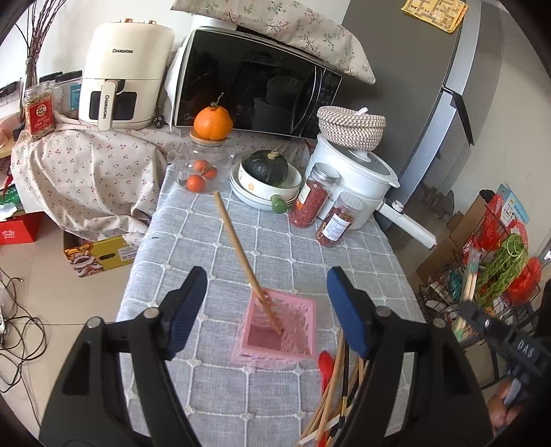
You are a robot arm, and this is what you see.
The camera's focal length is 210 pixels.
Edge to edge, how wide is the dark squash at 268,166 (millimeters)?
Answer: about 102 mm
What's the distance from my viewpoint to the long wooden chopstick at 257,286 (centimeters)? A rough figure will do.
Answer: about 20 cm
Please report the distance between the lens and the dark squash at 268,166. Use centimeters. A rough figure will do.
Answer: about 45 cm
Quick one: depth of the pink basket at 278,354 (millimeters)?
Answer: about 169 mm
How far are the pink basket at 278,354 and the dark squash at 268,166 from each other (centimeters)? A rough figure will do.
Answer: about 37 cm
